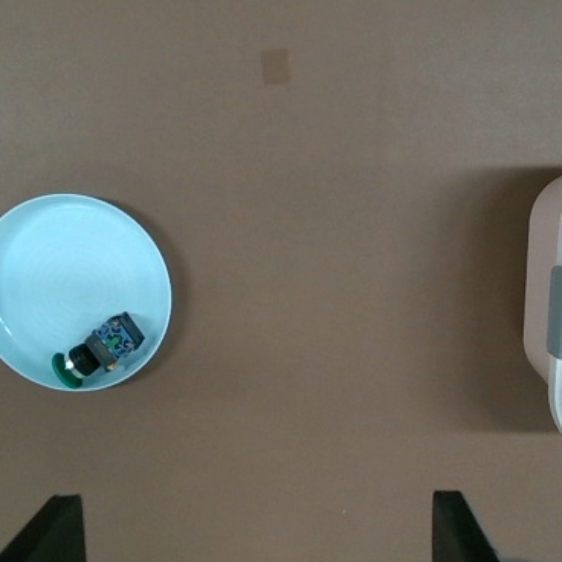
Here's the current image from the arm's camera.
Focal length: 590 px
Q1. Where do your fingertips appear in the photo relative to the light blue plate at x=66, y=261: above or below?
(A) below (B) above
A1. A

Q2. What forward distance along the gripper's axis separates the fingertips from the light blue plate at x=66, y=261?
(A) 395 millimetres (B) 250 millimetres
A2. A

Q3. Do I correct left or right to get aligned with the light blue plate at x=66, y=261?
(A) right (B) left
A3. B

